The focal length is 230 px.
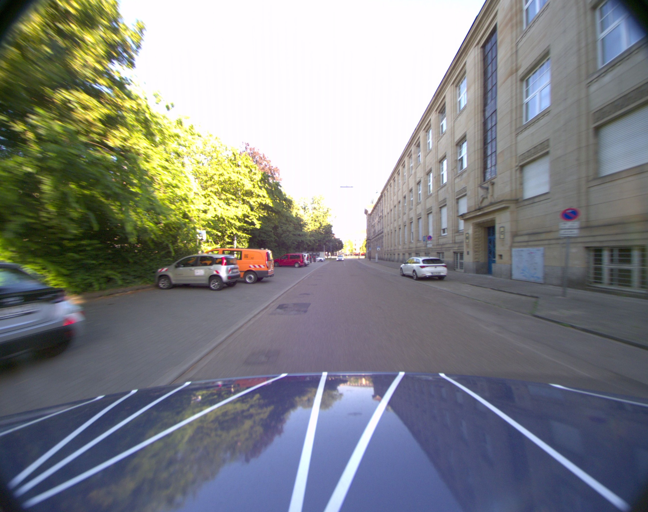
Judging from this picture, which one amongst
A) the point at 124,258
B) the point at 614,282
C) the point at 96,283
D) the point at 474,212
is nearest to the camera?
the point at 614,282

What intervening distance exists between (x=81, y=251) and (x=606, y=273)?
1763 centimetres

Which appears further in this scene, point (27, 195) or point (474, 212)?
point (474, 212)

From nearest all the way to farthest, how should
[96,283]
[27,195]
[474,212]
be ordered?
[27,195], [96,283], [474,212]

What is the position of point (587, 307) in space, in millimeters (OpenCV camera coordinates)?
(7333, 1371, 6365)

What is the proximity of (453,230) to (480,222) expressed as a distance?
3841mm

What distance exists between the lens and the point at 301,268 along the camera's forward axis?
27.4 m

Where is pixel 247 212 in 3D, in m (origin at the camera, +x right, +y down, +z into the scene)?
(-6.45, -3.82, 18.96)

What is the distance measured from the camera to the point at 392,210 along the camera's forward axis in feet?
144

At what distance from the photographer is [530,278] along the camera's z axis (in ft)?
34.0

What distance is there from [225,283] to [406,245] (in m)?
27.4

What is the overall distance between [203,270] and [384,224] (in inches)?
1801

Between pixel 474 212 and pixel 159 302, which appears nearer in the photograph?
pixel 159 302

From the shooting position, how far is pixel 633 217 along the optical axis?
22.4 ft

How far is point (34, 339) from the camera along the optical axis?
292 centimetres

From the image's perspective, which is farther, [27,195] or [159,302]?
[159,302]

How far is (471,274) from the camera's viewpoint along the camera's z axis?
1511 cm

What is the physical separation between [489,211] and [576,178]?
445cm

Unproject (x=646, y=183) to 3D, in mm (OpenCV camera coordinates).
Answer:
(9238, -2163, 6554)

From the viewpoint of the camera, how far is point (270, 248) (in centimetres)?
3165

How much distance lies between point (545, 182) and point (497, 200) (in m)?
2.72

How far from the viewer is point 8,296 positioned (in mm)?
3128

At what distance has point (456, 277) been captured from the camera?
47.6 feet
